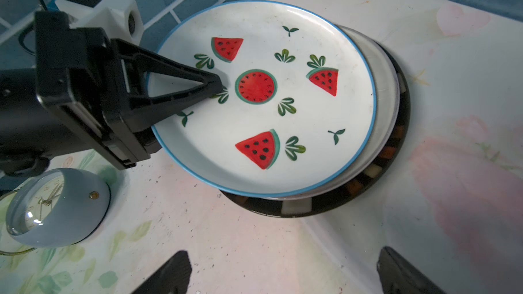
Query: If the next step is backing off from the clock, which way, right or left in the camera image, should the gripper head?
Result: Right.
Query: Is the clock less or more of a hazard to an arm working on the right side of the view than to one on the left?
Result: Less.
